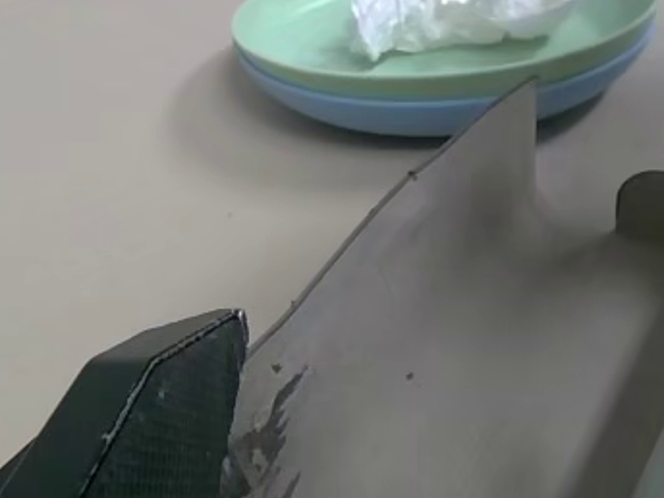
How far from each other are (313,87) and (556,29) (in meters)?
0.110

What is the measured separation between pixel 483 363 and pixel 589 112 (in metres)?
0.125

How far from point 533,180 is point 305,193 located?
8.2cm

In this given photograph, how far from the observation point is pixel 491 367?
0.196 meters

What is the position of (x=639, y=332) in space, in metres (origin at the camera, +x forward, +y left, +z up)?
(0.198, -0.084, -0.023)

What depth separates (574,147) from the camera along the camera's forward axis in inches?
10.22

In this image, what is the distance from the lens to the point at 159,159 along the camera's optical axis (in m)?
0.304

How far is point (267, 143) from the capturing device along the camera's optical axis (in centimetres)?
30.3

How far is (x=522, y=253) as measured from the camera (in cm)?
21.7

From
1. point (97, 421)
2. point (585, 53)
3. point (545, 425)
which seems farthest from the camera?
point (585, 53)

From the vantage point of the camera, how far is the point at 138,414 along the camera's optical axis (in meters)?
0.072

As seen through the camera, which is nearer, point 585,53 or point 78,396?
point 78,396

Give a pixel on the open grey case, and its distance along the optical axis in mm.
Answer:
[498,479], 169 mm

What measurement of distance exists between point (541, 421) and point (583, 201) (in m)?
0.086

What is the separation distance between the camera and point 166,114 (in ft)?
1.099

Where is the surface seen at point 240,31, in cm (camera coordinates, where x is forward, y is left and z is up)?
(32.3, 3.7, 8.9)

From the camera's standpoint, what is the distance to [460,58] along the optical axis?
31.1 centimetres
